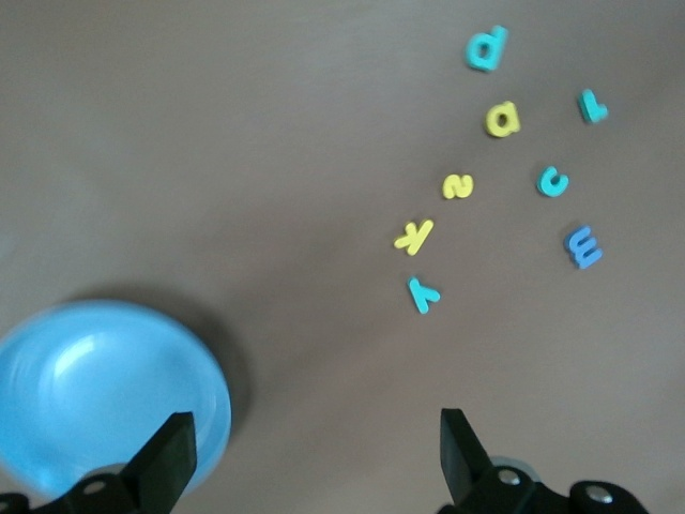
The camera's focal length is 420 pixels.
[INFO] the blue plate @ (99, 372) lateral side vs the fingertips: left
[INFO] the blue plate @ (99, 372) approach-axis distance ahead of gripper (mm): 190
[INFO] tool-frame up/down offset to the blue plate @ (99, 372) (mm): down: 51
